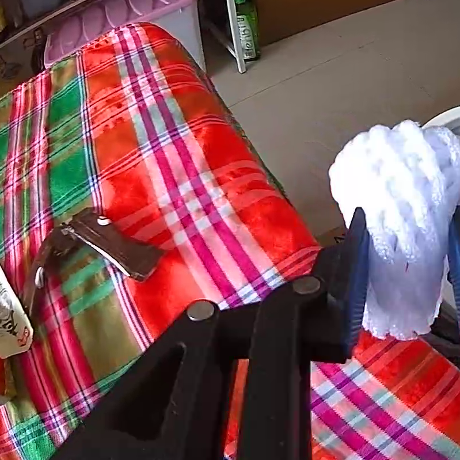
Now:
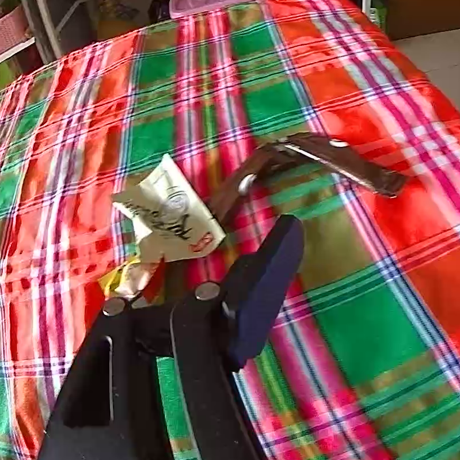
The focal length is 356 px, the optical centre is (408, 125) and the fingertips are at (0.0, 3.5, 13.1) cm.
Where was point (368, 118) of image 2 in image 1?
[140, 180]
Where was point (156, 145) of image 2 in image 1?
out of view
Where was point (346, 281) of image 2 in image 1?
[123, 370]
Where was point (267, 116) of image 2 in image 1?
[63, 193]
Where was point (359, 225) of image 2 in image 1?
[125, 311]
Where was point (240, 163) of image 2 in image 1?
[43, 250]
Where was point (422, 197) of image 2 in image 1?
[181, 273]
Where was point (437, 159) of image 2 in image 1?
[198, 222]
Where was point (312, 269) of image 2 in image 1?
[98, 359]
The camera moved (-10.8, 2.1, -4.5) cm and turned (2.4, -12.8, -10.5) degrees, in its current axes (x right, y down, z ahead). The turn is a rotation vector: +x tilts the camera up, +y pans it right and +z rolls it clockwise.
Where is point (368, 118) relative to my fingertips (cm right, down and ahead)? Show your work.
Match in image 1: (140, 180)
Lens distortion: too large to triangulate
Depth ≈ 26.3 cm
Right of the camera = (x − centre x) × depth ÷ focal length = (368 − 408) × 26.3 ÷ 356 = -3.0 cm
Down from the camera = (y − centre y) × depth ÷ focal length = (118 − 125) × 26.3 ÷ 356 = -0.5 cm
Offset = (right, down, depth) − fingertips = (-3.0, -0.5, 26.3) − (0.0, 3.5, 13.1) = (-3.0, -4.0, 13.2) cm
Between the fingers? no
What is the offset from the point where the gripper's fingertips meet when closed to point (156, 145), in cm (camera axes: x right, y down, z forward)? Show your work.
Match in image 1: out of view, so can't triangulate
Depth ≈ 22.2 cm
Right of the camera ≈ -19.2 cm
Down from the camera ≈ 1.5 cm
Offset = (right, down, depth) − fingertips = (-19.2, 1.5, 22.2) − (0.0, 3.5, 13.1) = (-19.2, -2.0, 9.1) cm
Between the fingers? no
